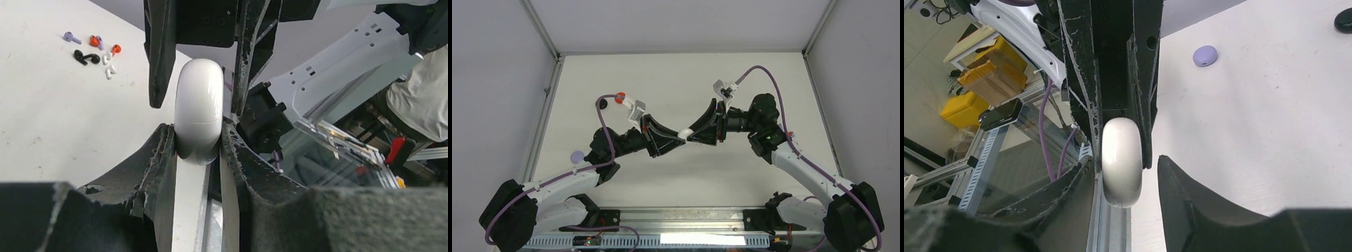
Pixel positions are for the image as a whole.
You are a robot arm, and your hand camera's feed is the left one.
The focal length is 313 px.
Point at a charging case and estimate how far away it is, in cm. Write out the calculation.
Position in the image: (200, 98)
Edge pixels: (195, 163), (202, 59)
Apparent size = √((202 − 195)² + (163 − 59)²) = 104 px
True size ≈ 4.4 cm
Distance = focal length × true size / apparent size = 313 × 4.4 / 104 = 13.2 cm
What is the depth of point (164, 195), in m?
0.086
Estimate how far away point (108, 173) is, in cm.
8.7
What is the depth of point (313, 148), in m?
0.785
